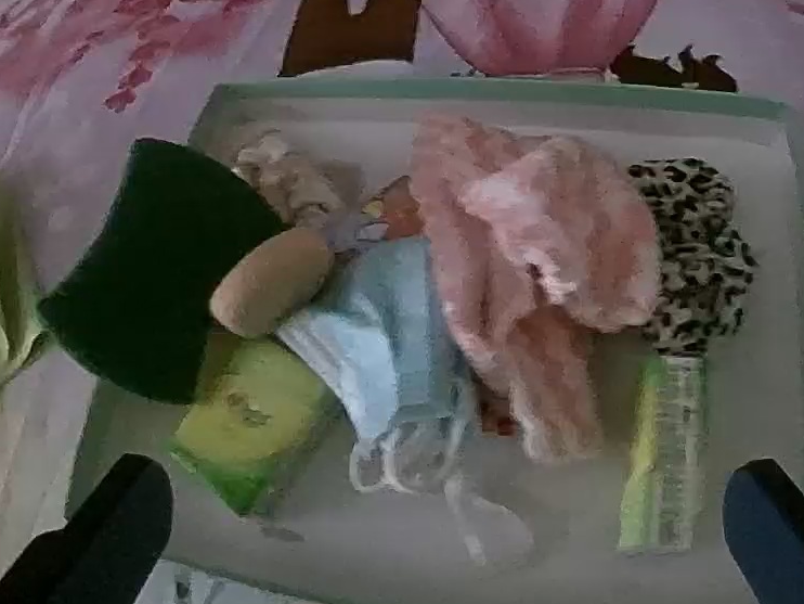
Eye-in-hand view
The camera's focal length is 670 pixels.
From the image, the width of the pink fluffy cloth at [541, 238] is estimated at 2.9 in.
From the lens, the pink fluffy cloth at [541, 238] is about 8.2 in away.
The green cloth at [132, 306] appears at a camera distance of 9.4 in.
